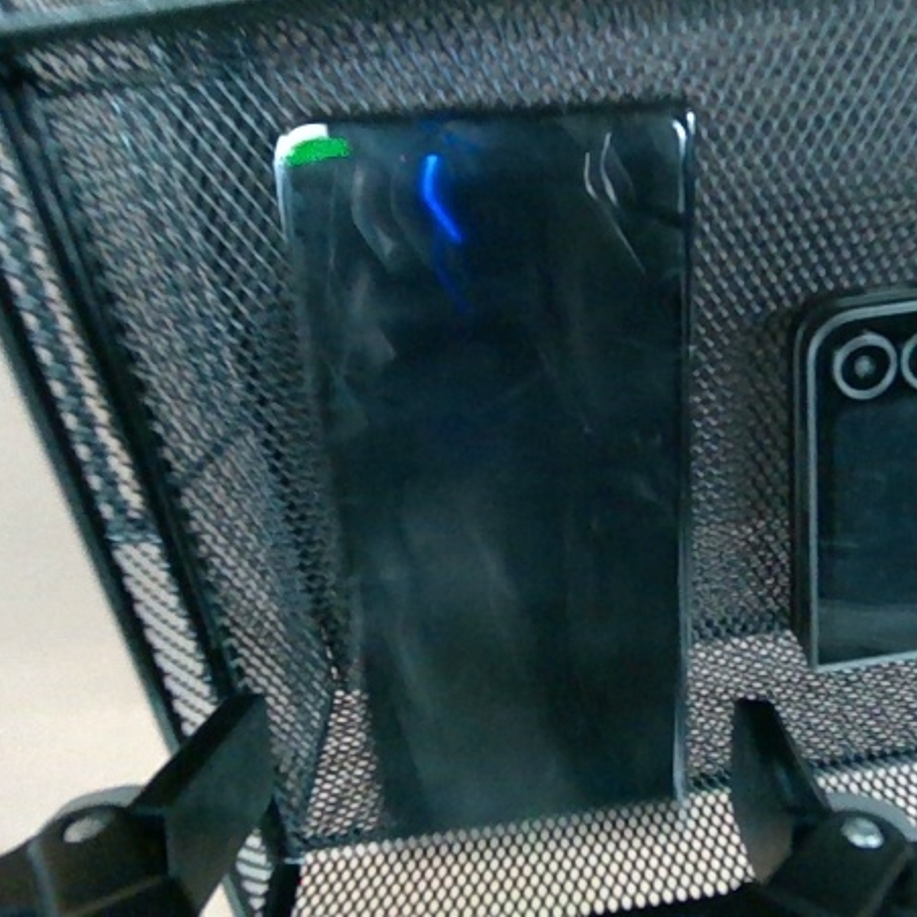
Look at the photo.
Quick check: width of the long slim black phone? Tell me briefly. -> Best guess: 7.6 centimeters.
